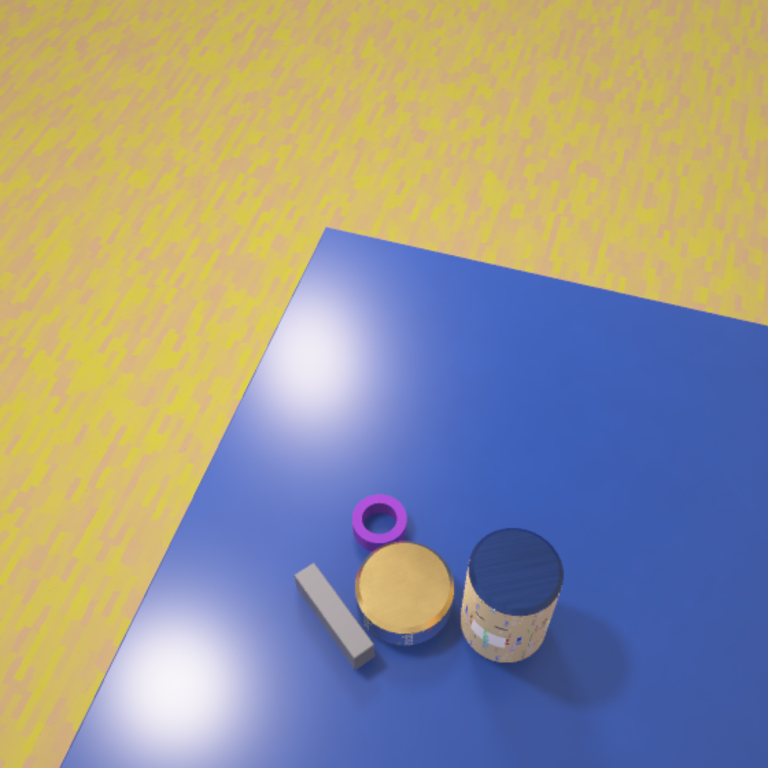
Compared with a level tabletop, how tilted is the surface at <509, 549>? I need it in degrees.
0°
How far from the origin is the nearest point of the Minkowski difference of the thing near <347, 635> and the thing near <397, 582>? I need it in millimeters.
8 mm
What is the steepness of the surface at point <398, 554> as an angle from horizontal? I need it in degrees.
0°
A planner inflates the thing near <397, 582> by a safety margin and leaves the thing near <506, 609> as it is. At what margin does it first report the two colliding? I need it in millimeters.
9 mm
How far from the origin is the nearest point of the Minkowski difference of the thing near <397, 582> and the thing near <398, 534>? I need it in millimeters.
7 mm
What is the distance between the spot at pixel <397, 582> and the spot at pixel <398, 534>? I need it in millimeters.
56 mm
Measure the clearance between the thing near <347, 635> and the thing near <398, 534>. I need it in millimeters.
49 mm
